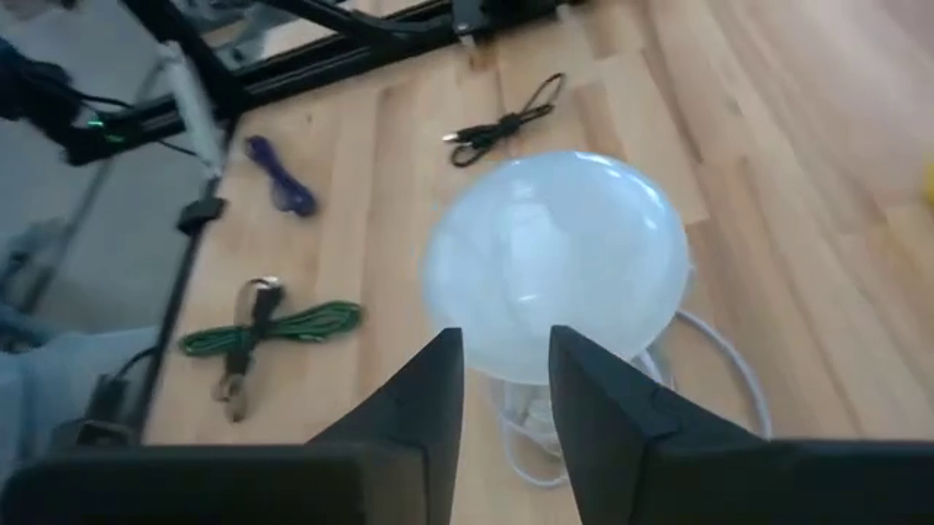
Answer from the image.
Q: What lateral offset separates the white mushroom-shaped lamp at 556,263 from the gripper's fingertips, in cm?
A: Right: 2.0 cm.
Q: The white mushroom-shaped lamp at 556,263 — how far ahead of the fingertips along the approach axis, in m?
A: 0.050 m.
